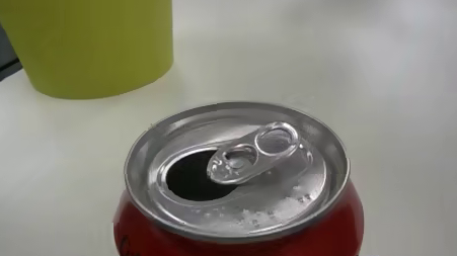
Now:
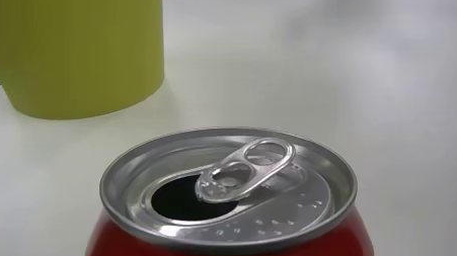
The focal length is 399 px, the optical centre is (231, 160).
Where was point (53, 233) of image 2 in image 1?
[77, 195]
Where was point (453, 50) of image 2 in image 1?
[450, 32]
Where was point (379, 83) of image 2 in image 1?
[377, 63]
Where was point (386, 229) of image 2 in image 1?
[379, 189]
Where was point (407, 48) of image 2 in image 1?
[406, 31]
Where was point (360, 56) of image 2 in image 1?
[360, 39]
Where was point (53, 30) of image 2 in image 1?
[72, 15]
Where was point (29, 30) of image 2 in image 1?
[50, 15]
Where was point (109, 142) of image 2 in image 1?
[124, 118]
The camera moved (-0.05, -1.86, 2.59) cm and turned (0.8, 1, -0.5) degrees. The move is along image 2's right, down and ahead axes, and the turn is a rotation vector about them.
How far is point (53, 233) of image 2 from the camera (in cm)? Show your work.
Same point in image 1: (77, 195)
Lens distortion: small
Corrected for the turn = (77, 195) rotated by (-0.8, -1, 0.5) degrees = (68, 199)
Shift in y = 199 - 233 = -34 px
Pixels from centre = 199 - 160 = 39 px
Depth = (focal length * move down - pixels from centre * move ahead) / shift = (399 * (-1.86) - 39 * 2.59) / (-34) = (-742.14 - 101.01) / (-34) = -843.15 / (-34) = 24.8 cm
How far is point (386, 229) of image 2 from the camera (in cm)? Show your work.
Same point in image 1: (379, 189)
Lens distortion: small
Corrected for the turn = (379, 189) rotated by (-0.8, -1, 0.5) degrees = (371, 196)
Shift in y = 196 - 229 = -33 px
Pixels from centre = 196 - 160 = 36 px
Depth = (focal length * move down - pixels from centre * move ahead) / shift = (399 * (-1.86) - 36 * 2.59) / (-33) = (-742.14 - 93.24) / (-33) = -835.38 / (-33) = 25.3 cm
